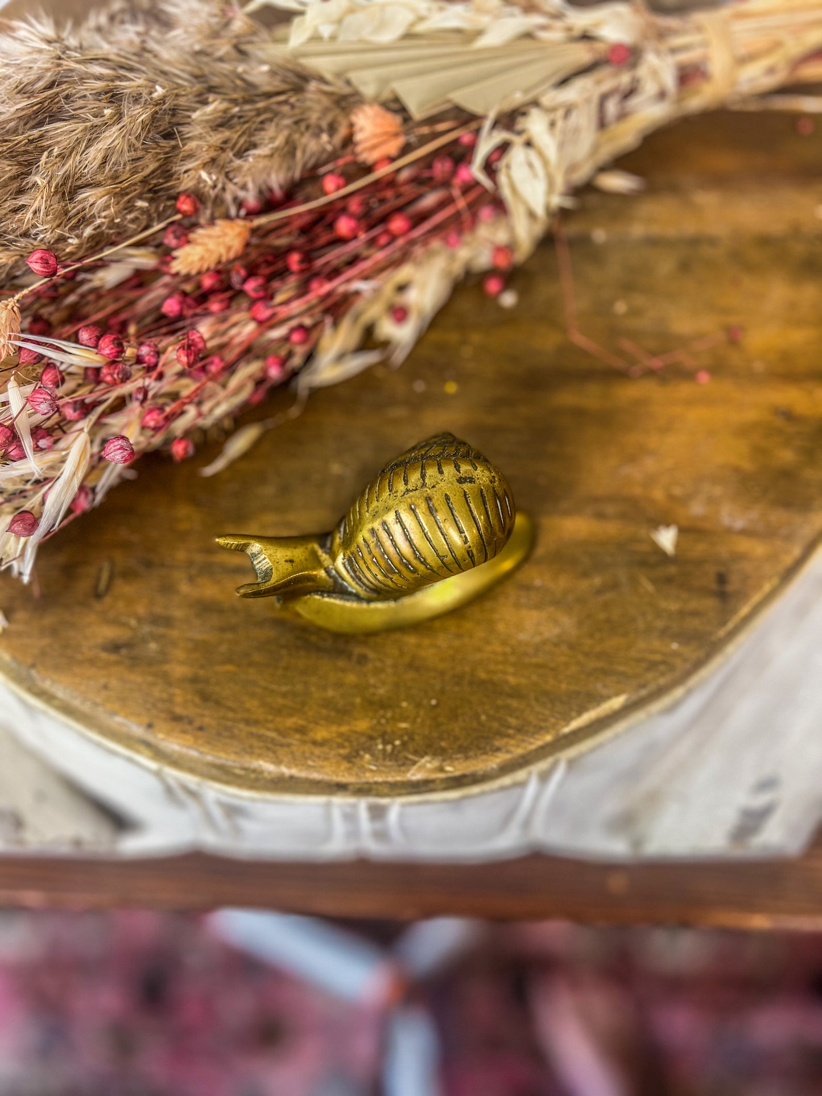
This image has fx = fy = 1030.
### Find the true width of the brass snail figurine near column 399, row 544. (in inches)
Roughly 1.4 in

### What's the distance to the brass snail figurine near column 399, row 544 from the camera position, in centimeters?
Roughly 24.9 cm

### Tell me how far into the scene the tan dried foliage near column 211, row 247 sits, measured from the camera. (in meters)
Roughly 0.262 m

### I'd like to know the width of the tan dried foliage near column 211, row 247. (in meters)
Roughly 0.010 m

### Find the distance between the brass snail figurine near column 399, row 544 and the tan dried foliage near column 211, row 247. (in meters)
Roughly 0.090 m

